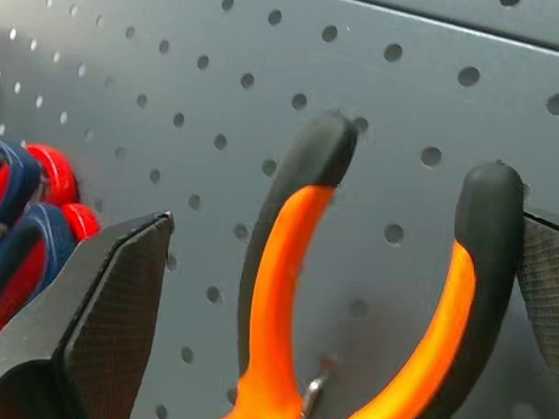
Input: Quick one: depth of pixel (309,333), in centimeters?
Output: 14.5 cm from the camera.
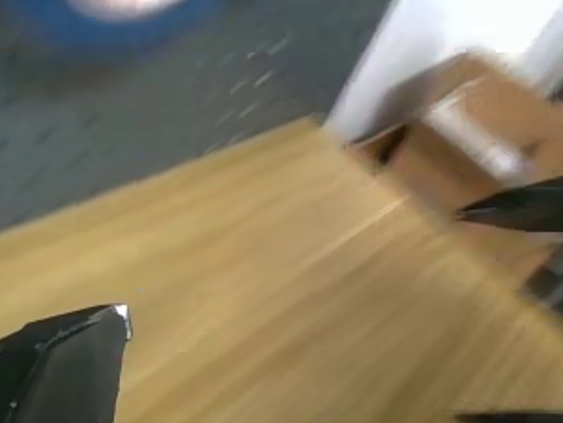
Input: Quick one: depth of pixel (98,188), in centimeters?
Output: 37.8 cm from the camera.
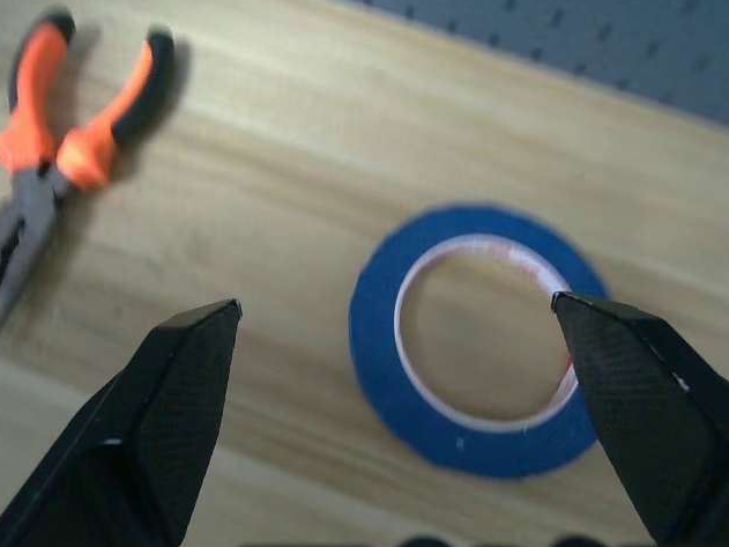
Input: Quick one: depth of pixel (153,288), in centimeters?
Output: 18.1 cm from the camera.
